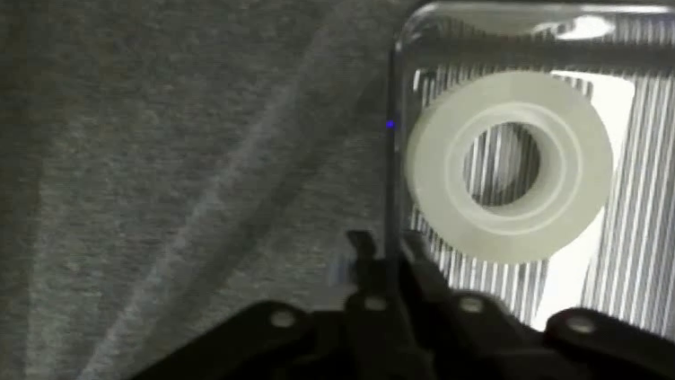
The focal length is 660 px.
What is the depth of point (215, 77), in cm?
21.8
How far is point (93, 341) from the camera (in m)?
0.238
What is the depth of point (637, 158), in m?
0.209
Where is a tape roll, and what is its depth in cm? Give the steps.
Location: (512, 233)
Endpoints: (427, 220), (594, 109)
Size in pixels = √((594 - 427)² + (220 - 109)²) = 201 px
Real size ≈ 5.8 cm
Depth = focal length × real size / size in pixels = 660 × 5.8 / 201 = 19.0 cm
